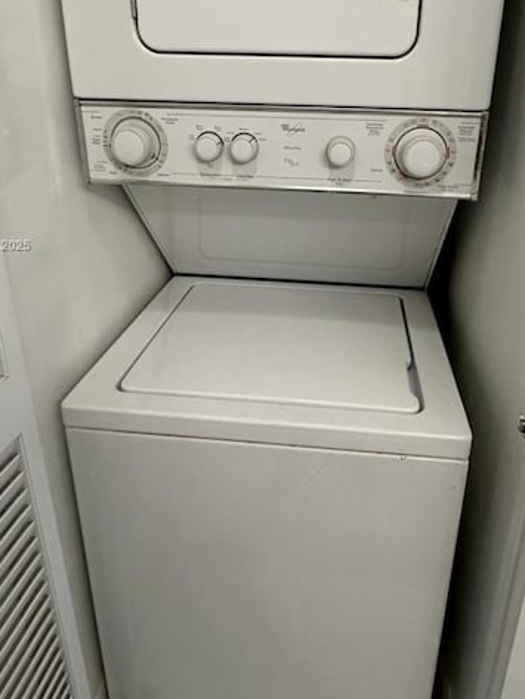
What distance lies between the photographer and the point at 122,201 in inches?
51.7

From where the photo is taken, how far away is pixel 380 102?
2.99 feet

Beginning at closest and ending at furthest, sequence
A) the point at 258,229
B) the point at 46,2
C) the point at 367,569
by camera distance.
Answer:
the point at 46,2, the point at 367,569, the point at 258,229

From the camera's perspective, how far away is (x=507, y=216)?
1.02 m

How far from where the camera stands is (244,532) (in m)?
1.13

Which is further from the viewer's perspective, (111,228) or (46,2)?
(111,228)

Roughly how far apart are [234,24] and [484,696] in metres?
1.40

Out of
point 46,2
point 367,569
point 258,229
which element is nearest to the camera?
point 46,2

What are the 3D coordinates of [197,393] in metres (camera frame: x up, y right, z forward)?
(-0.07, -0.12, 1.08)

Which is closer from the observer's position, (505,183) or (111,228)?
(505,183)

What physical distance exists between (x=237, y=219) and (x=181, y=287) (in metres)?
0.28

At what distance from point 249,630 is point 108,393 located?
60cm

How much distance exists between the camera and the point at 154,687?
145cm

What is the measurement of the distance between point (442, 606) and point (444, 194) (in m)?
0.84

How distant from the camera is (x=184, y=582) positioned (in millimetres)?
1241

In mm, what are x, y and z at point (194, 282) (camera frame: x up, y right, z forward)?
(198, -186, 1499)

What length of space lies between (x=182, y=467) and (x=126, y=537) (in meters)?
0.24

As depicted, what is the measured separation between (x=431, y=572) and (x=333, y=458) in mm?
328

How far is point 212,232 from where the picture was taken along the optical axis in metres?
1.37

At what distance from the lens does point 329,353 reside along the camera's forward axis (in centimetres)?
119

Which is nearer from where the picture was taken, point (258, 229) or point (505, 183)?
point (505, 183)

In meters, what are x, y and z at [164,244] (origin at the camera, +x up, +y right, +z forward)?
(0.30, -0.26, 1.44)

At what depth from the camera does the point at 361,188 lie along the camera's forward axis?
3.34ft
